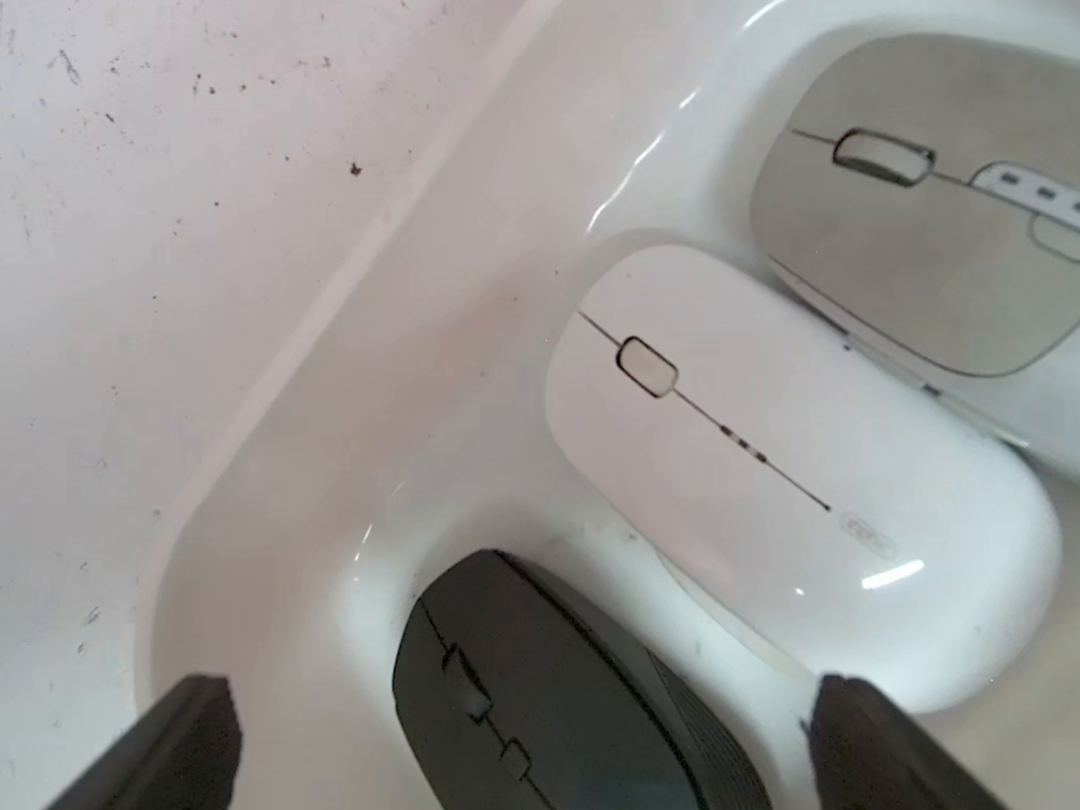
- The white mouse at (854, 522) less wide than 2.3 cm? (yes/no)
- No
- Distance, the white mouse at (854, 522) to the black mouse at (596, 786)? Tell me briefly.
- About 7.6 cm.
